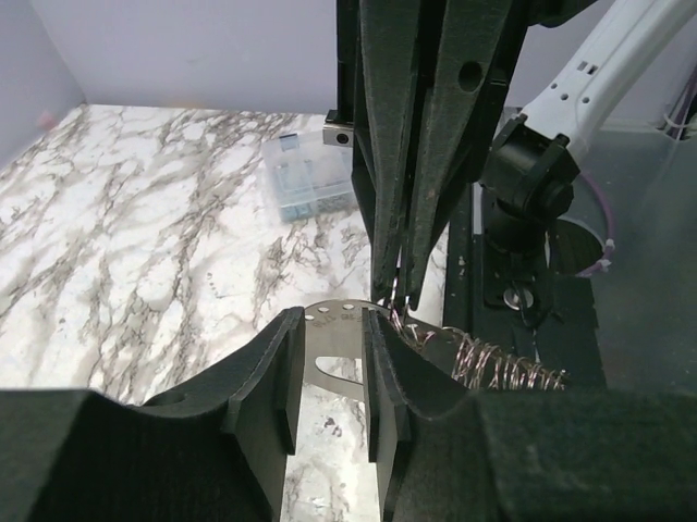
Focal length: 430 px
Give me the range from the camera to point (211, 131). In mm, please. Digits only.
718

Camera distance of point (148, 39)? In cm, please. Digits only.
72.3

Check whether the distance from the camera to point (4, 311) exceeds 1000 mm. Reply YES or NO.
NO

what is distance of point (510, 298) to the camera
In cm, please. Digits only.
45.5

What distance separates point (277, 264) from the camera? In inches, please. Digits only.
20.2

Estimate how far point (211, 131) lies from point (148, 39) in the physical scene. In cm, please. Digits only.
19.5

